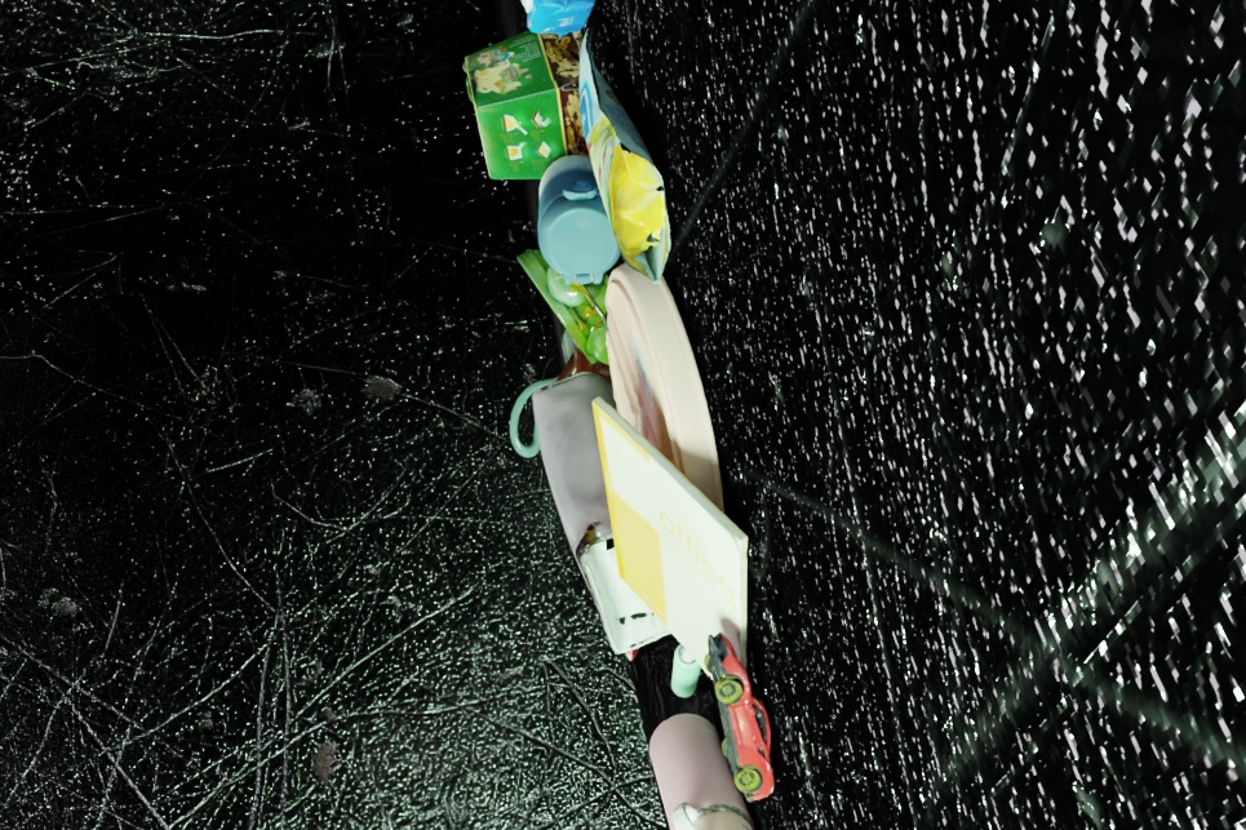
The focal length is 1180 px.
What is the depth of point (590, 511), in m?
0.952
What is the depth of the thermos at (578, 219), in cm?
91.7
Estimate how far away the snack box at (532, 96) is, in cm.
103.9
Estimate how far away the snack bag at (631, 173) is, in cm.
79.0
